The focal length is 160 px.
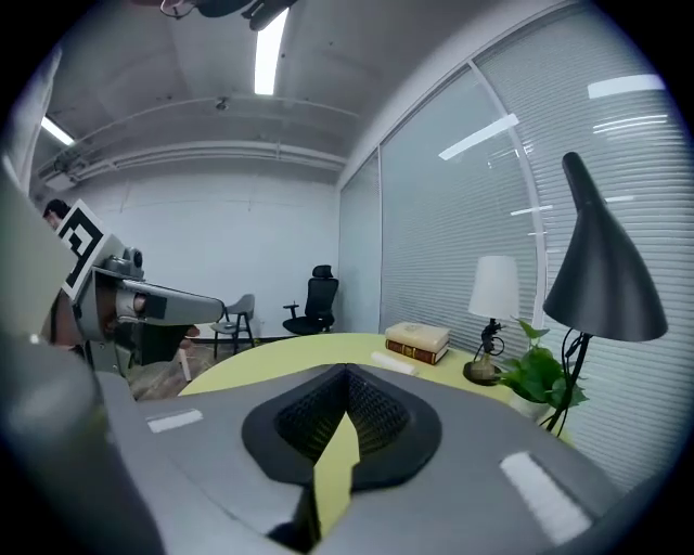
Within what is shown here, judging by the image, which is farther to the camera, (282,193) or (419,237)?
(282,193)

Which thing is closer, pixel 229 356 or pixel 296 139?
pixel 229 356

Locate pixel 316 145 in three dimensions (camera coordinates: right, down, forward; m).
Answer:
(-0.509, -2.192, 2.224)

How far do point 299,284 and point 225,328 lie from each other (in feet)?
3.88

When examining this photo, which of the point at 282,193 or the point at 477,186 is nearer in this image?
the point at 477,186

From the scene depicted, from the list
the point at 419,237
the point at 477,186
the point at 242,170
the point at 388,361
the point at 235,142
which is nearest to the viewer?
the point at 388,361

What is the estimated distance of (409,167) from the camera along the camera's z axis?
1.05 metres

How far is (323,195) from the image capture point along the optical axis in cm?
252.6

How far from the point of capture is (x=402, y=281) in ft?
3.76

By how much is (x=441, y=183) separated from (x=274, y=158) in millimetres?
2236

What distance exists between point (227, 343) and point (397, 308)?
2404mm

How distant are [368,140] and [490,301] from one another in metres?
2.12

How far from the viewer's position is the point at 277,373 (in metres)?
0.45

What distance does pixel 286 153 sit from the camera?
1.88 meters

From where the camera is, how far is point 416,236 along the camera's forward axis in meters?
1.02

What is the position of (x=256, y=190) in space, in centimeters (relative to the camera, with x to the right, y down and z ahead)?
(-139.2, -136.9, 214.4)

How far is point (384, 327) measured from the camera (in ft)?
4.37

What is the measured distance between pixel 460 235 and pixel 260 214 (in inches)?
97.93

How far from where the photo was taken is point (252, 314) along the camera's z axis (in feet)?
5.87

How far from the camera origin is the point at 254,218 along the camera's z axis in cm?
215.5

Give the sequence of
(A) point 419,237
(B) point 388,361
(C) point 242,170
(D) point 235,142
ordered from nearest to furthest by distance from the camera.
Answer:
(B) point 388,361 < (A) point 419,237 < (D) point 235,142 < (C) point 242,170

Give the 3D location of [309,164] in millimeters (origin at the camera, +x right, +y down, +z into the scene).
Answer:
(-563, -1728, 2128)

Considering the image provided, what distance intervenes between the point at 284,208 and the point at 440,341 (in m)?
2.57
